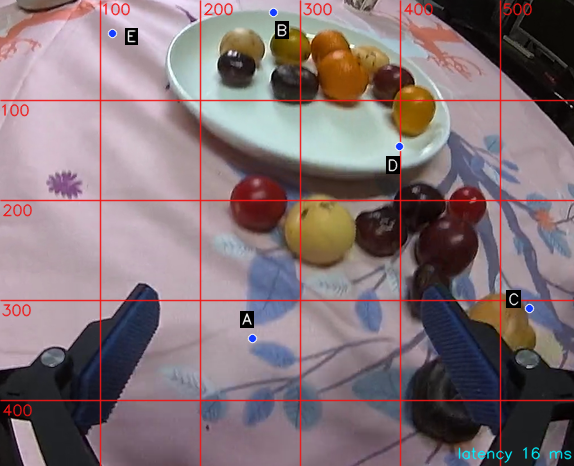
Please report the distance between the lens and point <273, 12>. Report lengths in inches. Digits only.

13.1

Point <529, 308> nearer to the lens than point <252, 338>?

no

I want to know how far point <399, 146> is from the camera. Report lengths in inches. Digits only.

10.7

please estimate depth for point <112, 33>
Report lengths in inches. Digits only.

11.9

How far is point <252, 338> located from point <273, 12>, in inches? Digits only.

13.5

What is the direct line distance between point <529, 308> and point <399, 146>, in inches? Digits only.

6.7

